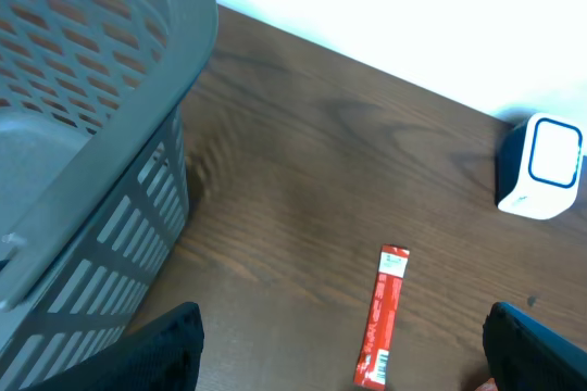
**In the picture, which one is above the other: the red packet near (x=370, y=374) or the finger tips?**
The finger tips appear above the red packet near (x=370, y=374) in the picture.

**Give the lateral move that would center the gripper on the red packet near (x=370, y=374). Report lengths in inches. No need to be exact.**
Probably 1 in right.

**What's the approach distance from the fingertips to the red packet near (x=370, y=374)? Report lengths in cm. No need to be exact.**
Approximately 18 cm.

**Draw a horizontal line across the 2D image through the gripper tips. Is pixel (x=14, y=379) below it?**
Yes.

